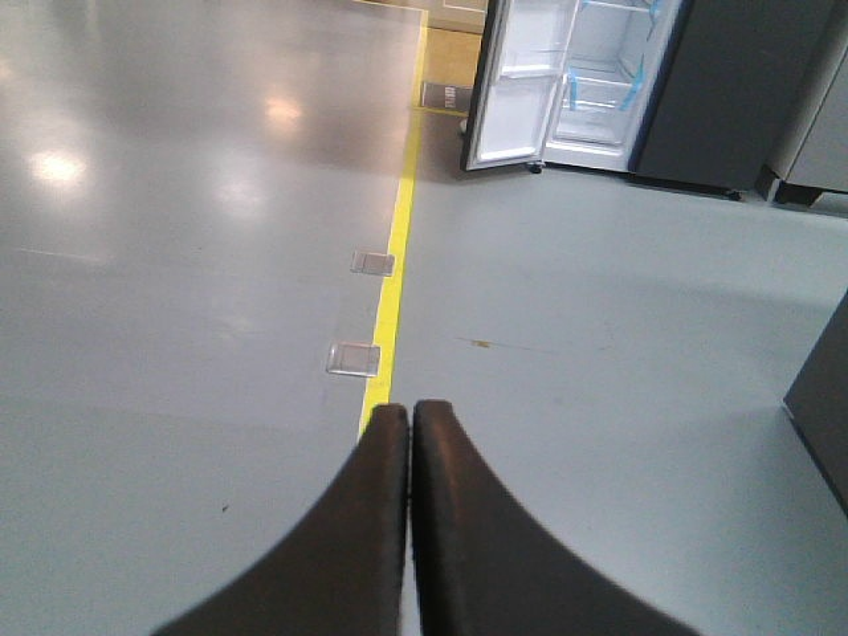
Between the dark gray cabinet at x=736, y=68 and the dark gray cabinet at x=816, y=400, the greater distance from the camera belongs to the dark gray cabinet at x=736, y=68.
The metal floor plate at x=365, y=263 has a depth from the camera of 1.902 meters.
